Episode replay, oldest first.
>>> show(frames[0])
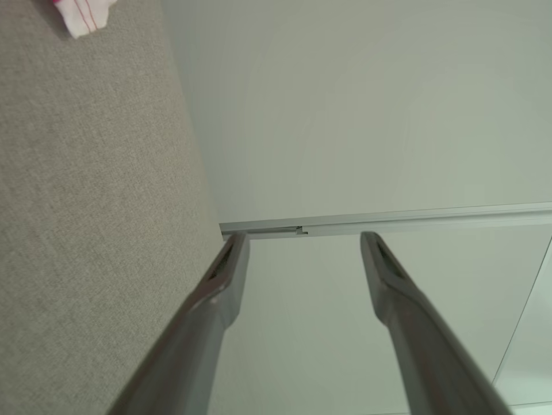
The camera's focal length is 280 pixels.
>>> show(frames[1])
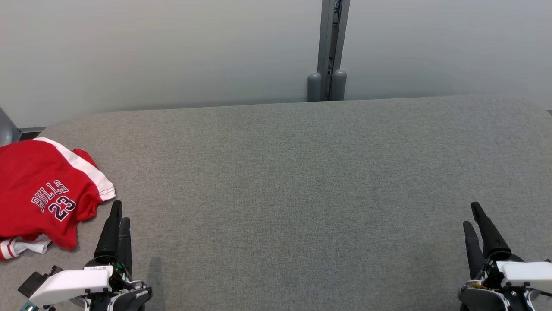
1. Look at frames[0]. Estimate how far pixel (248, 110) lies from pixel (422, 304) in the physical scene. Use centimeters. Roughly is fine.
Around 66cm.
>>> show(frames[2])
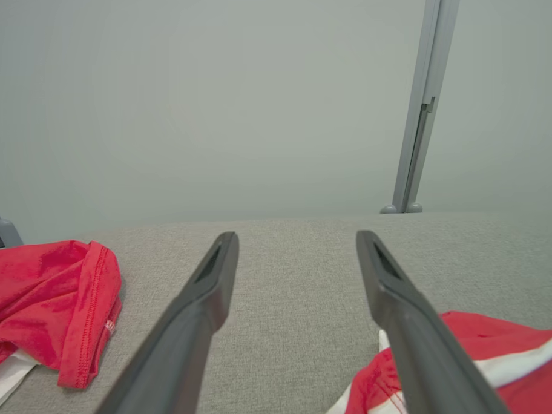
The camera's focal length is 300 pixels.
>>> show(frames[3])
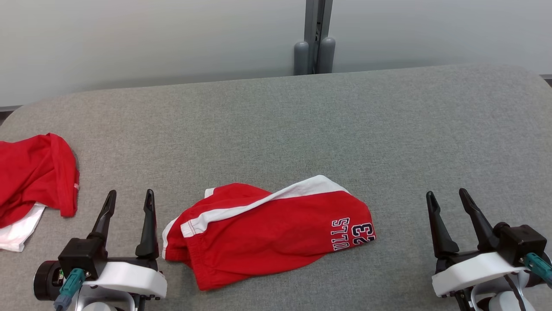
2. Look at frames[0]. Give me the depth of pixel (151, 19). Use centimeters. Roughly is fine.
31cm from the camera.
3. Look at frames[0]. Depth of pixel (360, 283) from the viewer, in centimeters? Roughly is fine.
Looks like 88cm.
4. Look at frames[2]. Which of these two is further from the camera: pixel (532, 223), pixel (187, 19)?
That's pixel (187, 19).
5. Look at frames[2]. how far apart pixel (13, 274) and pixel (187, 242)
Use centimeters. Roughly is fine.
Estimated: 17cm.
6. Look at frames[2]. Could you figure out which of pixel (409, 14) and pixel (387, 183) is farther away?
I'd go with pixel (387, 183).
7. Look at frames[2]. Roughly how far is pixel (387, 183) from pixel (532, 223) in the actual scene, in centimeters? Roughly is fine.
Just about 35cm.
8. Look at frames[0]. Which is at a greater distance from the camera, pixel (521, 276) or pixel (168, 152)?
Pixel (521, 276), I'd say.
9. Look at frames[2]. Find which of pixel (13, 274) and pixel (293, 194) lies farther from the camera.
Pixel (293, 194) is farther.
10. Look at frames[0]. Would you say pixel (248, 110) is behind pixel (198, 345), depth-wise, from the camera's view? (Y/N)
Y
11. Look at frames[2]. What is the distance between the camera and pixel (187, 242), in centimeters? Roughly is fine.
Approximately 39cm.
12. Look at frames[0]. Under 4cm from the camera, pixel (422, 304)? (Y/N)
N
